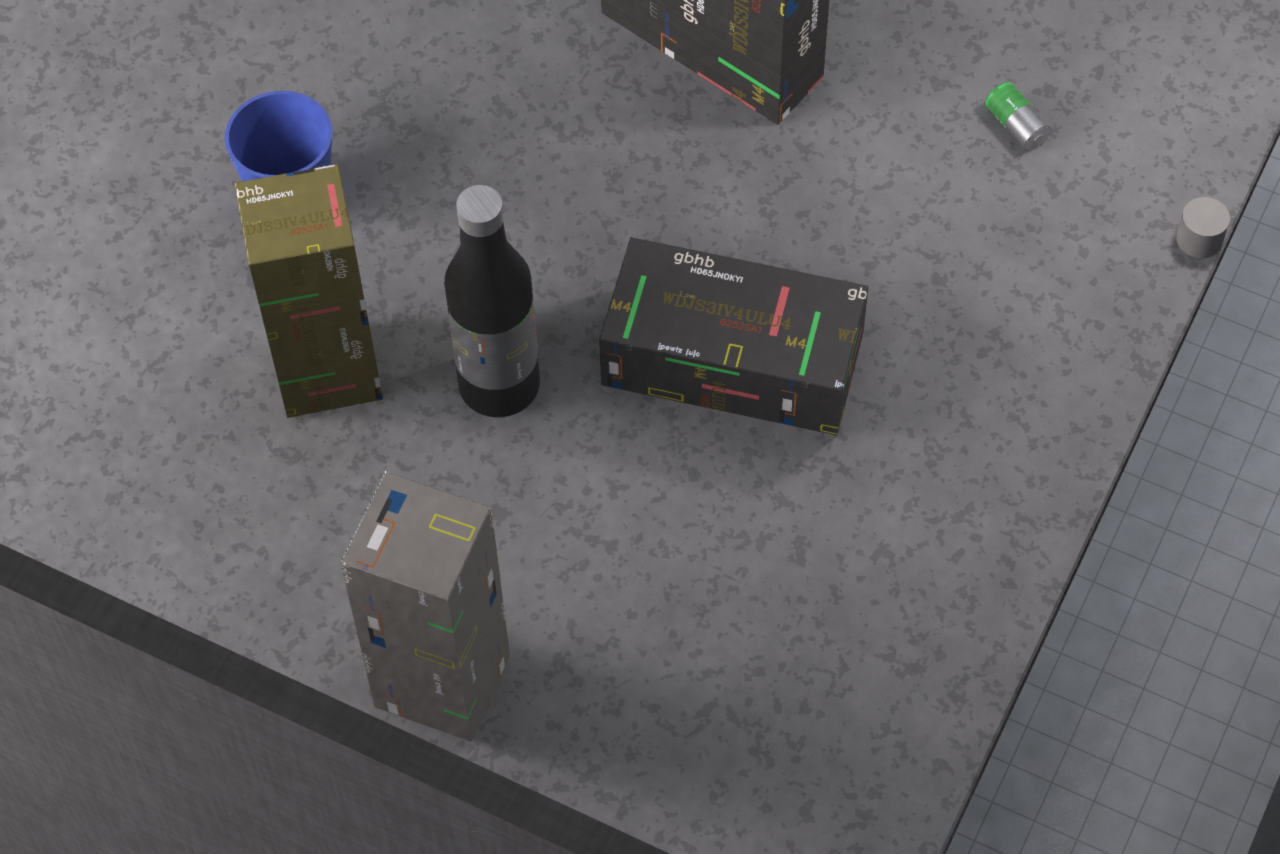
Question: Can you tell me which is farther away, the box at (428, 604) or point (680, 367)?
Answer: Point (680, 367).

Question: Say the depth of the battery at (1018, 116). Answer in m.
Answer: 2.09 meters.

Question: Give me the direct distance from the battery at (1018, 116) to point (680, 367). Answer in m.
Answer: 0.35 meters.

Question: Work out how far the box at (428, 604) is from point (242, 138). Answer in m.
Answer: 0.50 meters.

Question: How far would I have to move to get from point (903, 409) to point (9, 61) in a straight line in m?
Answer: 0.76 meters.

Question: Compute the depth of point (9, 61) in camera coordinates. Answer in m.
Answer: 2.16 meters.

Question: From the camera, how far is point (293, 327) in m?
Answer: 1.90 meters.

